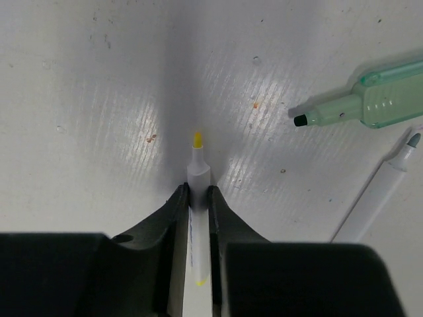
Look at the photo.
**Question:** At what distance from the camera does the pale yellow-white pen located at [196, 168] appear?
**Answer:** 13.9 cm

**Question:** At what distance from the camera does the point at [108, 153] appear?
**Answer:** 13.7 cm

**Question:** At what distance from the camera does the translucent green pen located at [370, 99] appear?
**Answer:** 11.8 cm

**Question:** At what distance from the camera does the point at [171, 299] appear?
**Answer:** 7.9 cm

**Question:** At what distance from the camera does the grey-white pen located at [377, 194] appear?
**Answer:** 15.5 cm

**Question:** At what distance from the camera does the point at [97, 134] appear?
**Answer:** 13.1 cm

